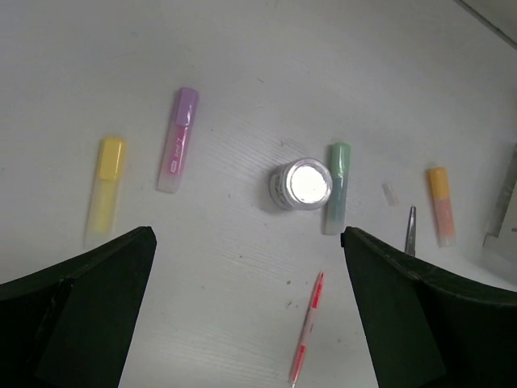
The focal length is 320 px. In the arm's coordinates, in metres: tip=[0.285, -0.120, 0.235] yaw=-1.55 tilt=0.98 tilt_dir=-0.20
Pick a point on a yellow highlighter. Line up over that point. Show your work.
Yellow highlighter: at (105, 190)
Spot straight below the gripper: (196, 223)
Offset right in the image ~ -0.093 m
Offset up in the image ~ 0.036 m
Image right, in the arm's axes = (cos(yaw), sin(yaw)) = (cos(-1.55), sin(-1.55)) = (0.021, -1.000)
Image up, in the arm's axes = (-sin(yaw), cos(yaw)) = (1.000, 0.021)
Move = offset right * image right + offset up * image up = -0.093 * (0.021, -1.000) + 0.036 * (1.000, 0.021) = (0.034, 0.094) m
Target = tip + move = (0.285, -0.120) + (0.034, 0.094) = (0.319, -0.026) m
Distance to move = sqrt(0.034**2 + 0.094**2) = 0.100 m
Lined up already (within 0.02 m)? 0.100 >= 0.02, so no
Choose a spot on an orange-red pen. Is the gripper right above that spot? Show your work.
Orange-red pen: at (307, 326)
Spot straight below the gripper: (196, 223)
Offset right in the image ~ 0.139 m
Offset up in the image ~ -0.133 m
Image right, in the arm's axes = (cos(yaw), sin(yaw)) = (cos(-1.55), sin(-1.55)) = (0.021, -1.000)
Image up, in the arm's axes = (-sin(yaw), cos(yaw)) = (1.000, 0.021)
Move = offset right * image right + offset up * image up = 0.139 * (0.021, -1.000) + (-0.133) * (1.000, 0.021) = (-0.130, -0.142) m
Target = tip + move = (0.285, -0.120) + (-0.130, -0.142) = (0.155, -0.262) m
Distance to move = sqrt((-0.130)**2 + (-0.142)**2) = 0.193 m
Lined up (within 0.02 m)? 0.193 >= 0.02, so no
